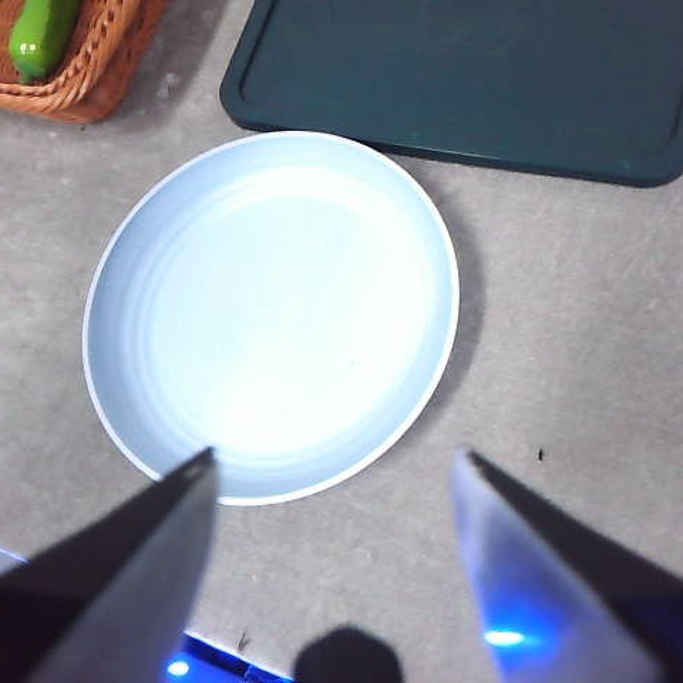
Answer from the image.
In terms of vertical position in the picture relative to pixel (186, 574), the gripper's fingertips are further up.
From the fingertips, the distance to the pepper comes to 39.9 cm.
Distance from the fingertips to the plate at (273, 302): 23.1 cm.
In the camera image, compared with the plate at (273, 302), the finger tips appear lower.
